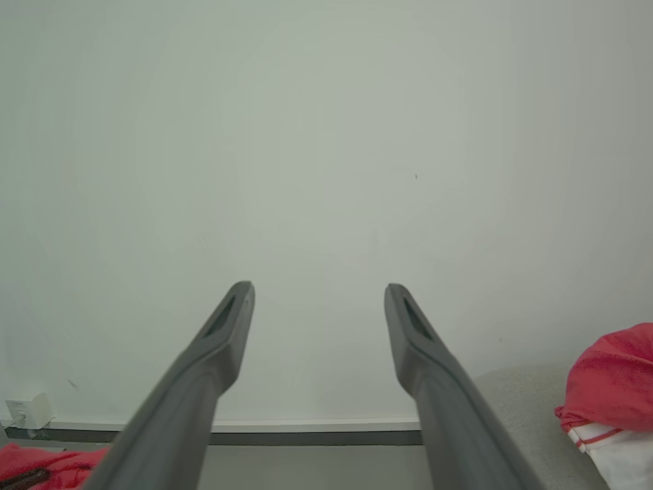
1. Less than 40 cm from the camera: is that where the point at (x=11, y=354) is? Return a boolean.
false
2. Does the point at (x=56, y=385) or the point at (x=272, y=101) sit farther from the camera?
point at (x=56, y=385)
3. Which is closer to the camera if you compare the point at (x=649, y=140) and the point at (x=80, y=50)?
point at (x=649, y=140)
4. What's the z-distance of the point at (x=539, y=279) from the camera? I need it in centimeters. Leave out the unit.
61.8
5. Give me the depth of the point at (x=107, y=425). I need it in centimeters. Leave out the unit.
80.5
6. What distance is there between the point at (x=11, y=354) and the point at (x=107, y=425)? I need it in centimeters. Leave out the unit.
31.4
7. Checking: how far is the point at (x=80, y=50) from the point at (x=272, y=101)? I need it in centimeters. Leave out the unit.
38.8
